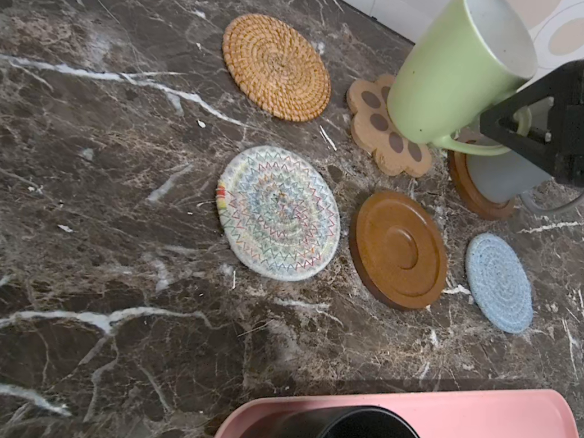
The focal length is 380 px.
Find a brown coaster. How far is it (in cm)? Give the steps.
Position in the image: (397, 243)
Opposite edges: (381, 192), (414, 309)
Size in the image = sqrt((414 - 381)**2 + (309 - 192)**2) = 122 px
Actual size ~ 10.7 cm
Distance from the camera = focal length * actual size / size in the image = 380 * 10.7 / 122 = 33.3 cm
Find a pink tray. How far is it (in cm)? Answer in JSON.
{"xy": [475, 429], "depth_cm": 33.7}
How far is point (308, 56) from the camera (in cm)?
37.2
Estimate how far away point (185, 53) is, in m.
0.31
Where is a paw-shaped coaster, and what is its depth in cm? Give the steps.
Position in the image: (400, 155)
Opposite edges: (360, 79), (403, 171)
Size in the image = sqrt((403 - 360)**2 + (171 - 79)**2) = 102 px
Actual size ~ 10.3 cm
Distance from the camera = focal length * actual size / size in the image = 380 * 10.3 / 102 = 38.4 cm
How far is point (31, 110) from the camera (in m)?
0.23
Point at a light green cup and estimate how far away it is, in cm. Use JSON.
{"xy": [471, 61], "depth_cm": 27.5}
